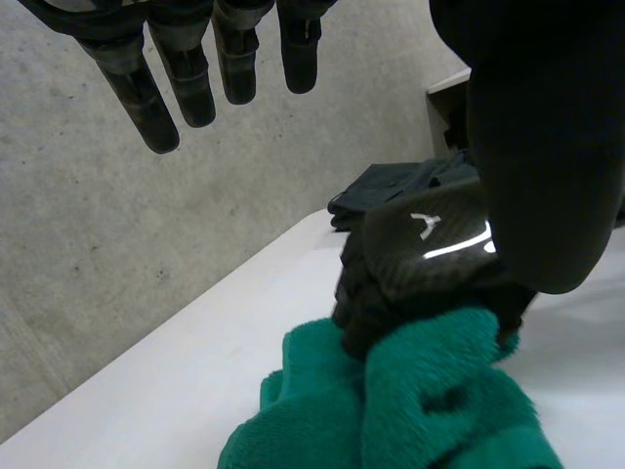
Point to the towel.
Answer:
(409, 401)

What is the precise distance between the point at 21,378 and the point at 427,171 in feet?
2.215

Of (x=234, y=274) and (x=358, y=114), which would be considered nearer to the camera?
(x=234, y=274)

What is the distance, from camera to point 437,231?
0.220 meters

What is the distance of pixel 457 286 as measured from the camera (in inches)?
7.84

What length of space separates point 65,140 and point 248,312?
0.384m

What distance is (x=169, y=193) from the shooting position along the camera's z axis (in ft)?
2.312

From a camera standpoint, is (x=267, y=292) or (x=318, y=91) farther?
(x=318, y=91)

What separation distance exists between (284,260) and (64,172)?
14.96 inches

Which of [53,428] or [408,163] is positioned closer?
[53,428]

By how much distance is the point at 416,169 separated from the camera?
0.696m

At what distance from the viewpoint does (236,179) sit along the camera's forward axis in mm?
828

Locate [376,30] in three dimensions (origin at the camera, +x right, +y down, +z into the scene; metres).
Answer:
(0.227, -0.745, 1.371)

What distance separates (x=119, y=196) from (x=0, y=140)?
16.9 cm

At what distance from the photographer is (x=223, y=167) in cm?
80.1

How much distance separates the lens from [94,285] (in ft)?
1.942

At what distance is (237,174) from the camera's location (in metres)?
0.829

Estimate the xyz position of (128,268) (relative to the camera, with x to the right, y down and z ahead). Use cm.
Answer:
(-30.7, 5.0, 63.4)
